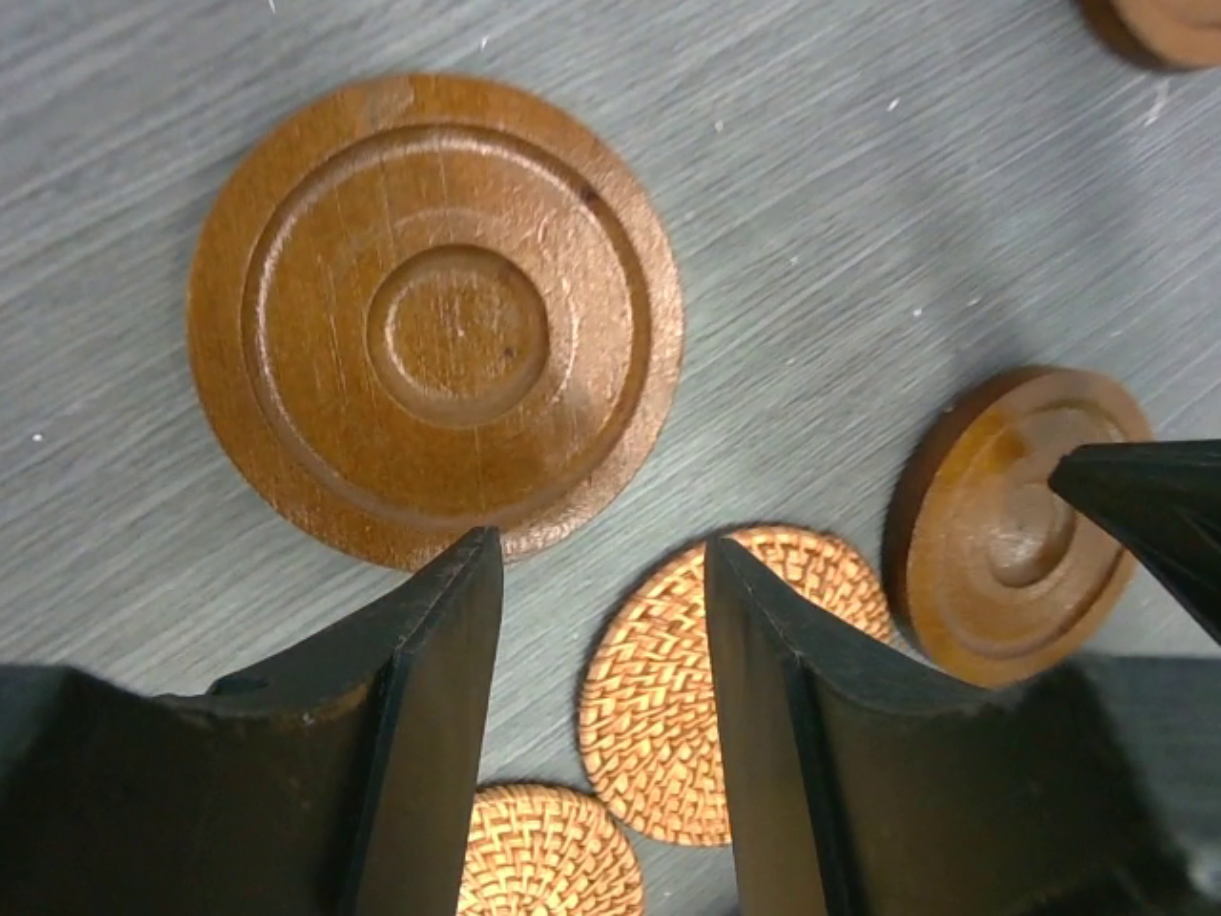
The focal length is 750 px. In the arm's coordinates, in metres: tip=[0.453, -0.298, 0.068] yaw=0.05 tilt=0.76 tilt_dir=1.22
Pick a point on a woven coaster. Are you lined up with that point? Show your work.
Woven coaster: at (651, 743)
Where the gripper would land if lowered straight down: (549, 502)
Error right in the picture ≈ 0.033 m
Error up in the picture ≈ -0.078 m
Picture right, in the arm's axes = (cos(yaw), sin(yaw)) = (cos(0.05), sin(0.05)) = (0.999, 0.050)
Picture up, in the arm's axes = (-sin(yaw), cos(yaw)) = (-0.050, 0.999)
Move = error right * picture right + error up * picture up = 0.033 * (0.999, 0.050) + (-0.078) * (-0.050, 0.999) = (0.037, -0.076) m
Target = tip + move = (0.453, -0.298) + (0.037, -0.076) = (0.490, -0.374) m
Distance to move = sqrt(0.037^2 + (-0.076)^2) = 0.085 m
Lined up (within 0.02 m)? 0.085 >= 0.02, so no
